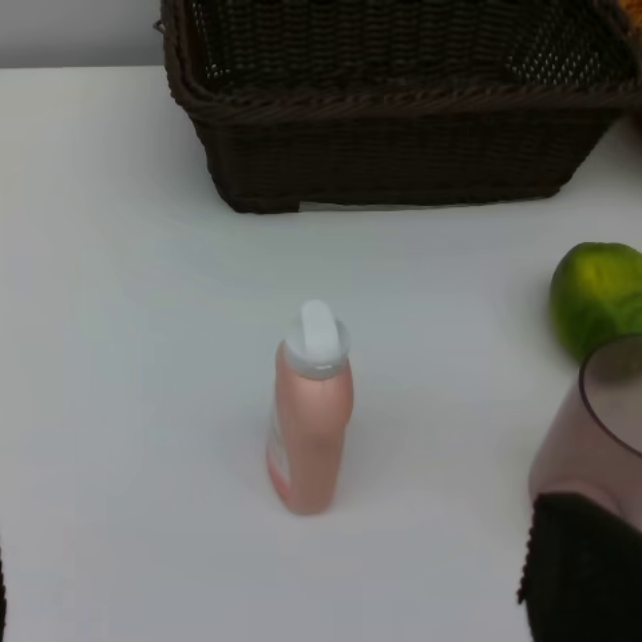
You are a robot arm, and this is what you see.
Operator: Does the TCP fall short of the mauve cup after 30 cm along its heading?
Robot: no
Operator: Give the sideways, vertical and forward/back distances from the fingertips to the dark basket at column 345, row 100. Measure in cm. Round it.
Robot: 6 cm to the right; 1 cm up; 36 cm forward
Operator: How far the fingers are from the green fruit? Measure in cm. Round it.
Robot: 37 cm
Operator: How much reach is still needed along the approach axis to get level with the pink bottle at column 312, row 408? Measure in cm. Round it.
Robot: 20 cm
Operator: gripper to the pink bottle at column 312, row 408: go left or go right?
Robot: right
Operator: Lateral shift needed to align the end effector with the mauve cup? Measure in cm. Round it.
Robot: 14 cm to the right
